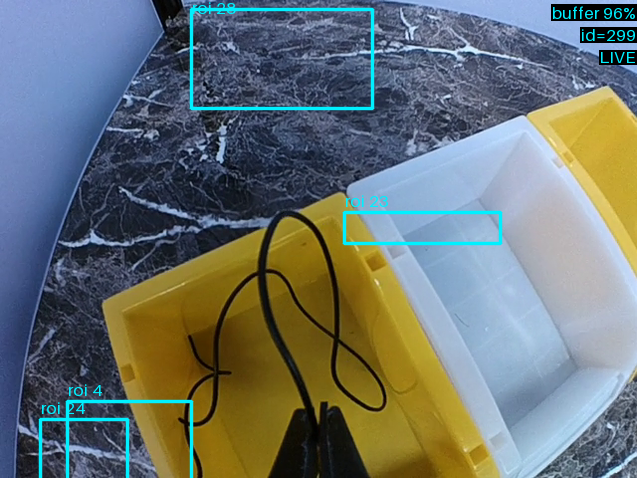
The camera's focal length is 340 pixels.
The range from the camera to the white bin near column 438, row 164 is 5.9 inches.
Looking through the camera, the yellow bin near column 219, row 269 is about 5.4 inches away.
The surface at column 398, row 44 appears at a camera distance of 11.8 inches.
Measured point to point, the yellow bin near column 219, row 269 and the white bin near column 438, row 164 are 4.3 inches apart.
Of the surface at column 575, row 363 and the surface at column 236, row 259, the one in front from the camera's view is the surface at column 236, row 259.
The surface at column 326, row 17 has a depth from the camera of 12.8 inches.
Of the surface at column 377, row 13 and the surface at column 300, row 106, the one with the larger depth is the surface at column 377, row 13.
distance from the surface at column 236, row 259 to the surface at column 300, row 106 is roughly 7.1 inches
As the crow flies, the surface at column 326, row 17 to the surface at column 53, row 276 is 14.7 inches.
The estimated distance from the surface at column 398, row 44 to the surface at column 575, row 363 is 12.7 inches.
